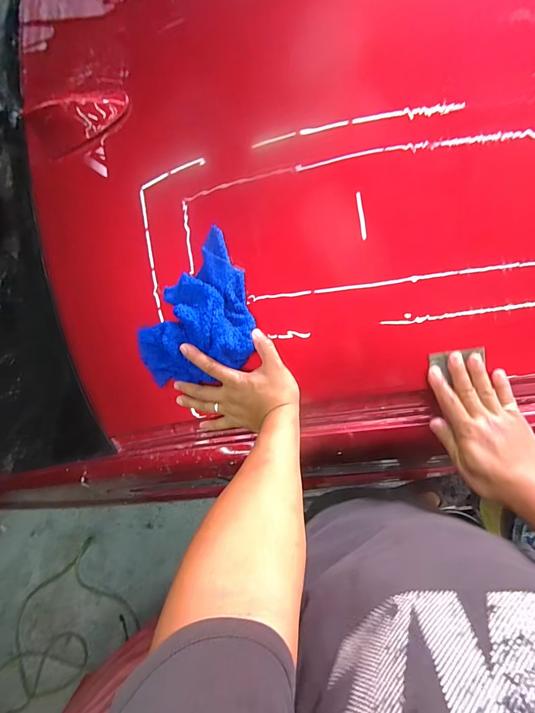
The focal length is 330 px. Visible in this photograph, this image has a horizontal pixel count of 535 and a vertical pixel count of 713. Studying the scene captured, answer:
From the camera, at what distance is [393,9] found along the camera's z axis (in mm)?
614

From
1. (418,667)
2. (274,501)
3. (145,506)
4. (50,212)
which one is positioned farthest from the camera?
(145,506)

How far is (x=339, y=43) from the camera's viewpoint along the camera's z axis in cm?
66.0

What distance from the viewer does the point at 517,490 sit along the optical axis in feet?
1.22

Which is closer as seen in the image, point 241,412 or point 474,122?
point 241,412

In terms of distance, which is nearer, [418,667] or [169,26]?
[418,667]

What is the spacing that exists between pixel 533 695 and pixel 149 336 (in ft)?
1.60

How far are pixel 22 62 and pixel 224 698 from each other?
0.92m

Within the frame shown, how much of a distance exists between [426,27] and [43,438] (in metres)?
1.11

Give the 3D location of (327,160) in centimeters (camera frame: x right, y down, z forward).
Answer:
(18.7, -61.2, 103.4)

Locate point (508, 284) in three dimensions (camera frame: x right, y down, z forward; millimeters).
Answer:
(1102, -331, 1517)

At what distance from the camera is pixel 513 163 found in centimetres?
132.4

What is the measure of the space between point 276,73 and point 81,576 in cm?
273.2

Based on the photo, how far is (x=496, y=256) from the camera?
1477 mm

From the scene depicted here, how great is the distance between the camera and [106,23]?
53.1 cm

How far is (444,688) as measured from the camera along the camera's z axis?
0.17m

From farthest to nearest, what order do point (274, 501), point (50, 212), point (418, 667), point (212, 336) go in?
1. point (50, 212)
2. point (212, 336)
3. point (274, 501)
4. point (418, 667)

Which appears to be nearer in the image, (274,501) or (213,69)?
(274,501)

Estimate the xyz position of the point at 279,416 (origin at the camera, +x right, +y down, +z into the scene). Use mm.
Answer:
(16, 77, 422)

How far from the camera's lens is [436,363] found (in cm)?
44.6

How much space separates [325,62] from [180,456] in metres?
0.83

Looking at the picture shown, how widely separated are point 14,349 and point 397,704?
770 mm

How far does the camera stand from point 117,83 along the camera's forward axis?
0.52m
